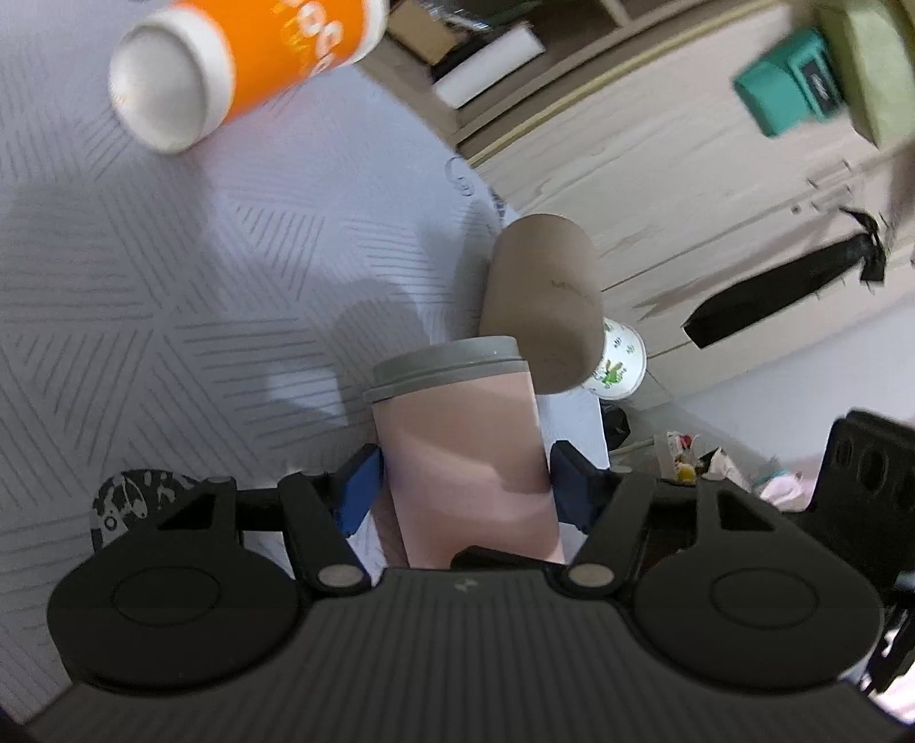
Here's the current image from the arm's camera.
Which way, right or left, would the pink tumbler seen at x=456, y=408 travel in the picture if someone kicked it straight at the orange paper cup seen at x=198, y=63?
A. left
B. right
A. left
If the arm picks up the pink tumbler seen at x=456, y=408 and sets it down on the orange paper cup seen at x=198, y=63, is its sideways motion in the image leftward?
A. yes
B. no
A. yes
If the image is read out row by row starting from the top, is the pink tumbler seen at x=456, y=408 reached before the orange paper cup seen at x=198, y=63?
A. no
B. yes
A. no
